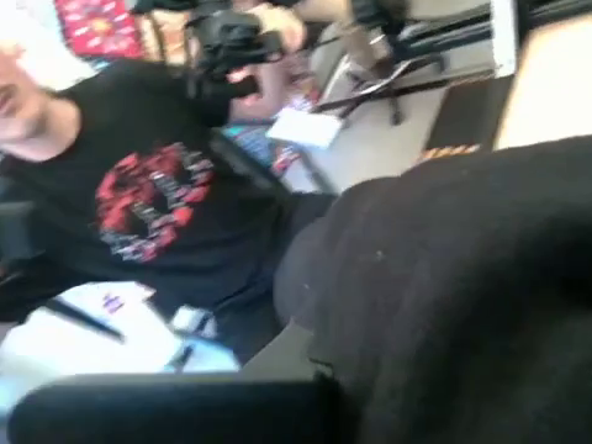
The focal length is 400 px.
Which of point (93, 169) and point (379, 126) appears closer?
point (93, 169)

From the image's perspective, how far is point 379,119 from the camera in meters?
2.209

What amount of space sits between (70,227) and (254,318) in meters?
0.411

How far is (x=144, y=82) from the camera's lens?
679mm

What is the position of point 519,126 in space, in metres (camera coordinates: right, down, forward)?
(0.325, -0.139, 0.552)

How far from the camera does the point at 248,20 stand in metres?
0.482

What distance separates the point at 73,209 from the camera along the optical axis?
635mm

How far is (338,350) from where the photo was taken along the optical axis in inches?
2.37

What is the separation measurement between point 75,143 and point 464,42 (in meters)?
0.682

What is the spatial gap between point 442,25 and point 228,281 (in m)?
0.657

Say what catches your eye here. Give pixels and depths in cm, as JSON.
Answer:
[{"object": "black t-shirt", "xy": [148, 202], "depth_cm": 67.7}]

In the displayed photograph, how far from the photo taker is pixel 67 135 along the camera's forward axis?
0.623 meters

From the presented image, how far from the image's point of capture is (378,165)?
79.01 inches

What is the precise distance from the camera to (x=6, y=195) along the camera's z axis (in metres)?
0.610

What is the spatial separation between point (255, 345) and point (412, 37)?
735 millimetres

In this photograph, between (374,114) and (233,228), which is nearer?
(233,228)

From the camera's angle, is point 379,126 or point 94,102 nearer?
point 94,102

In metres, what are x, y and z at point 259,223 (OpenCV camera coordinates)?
(-0.070, 0.004, 0.807)
